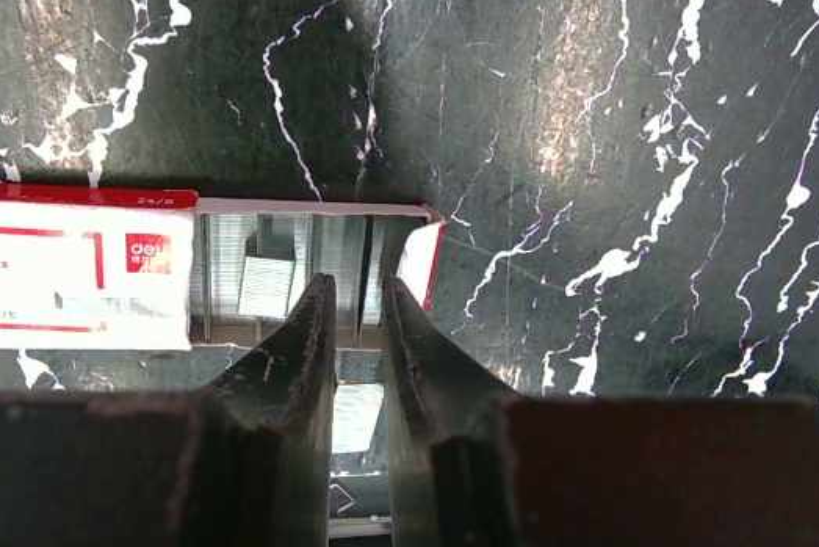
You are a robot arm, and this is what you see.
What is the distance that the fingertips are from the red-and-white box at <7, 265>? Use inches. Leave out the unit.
3.2
